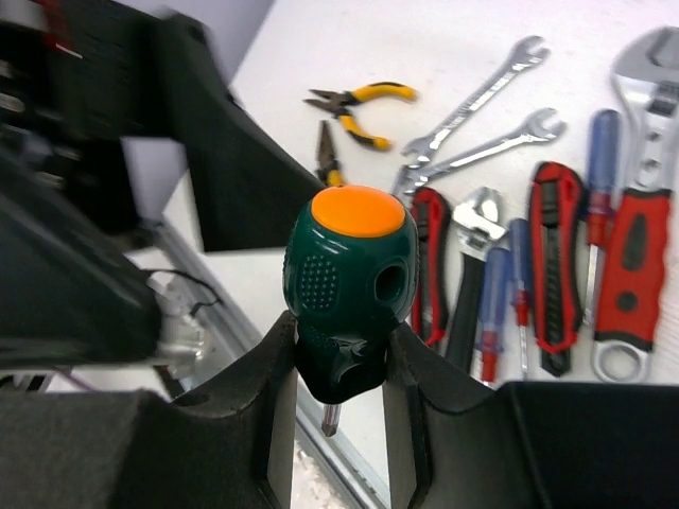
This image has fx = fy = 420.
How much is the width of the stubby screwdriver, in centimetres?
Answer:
around 3.2 cm
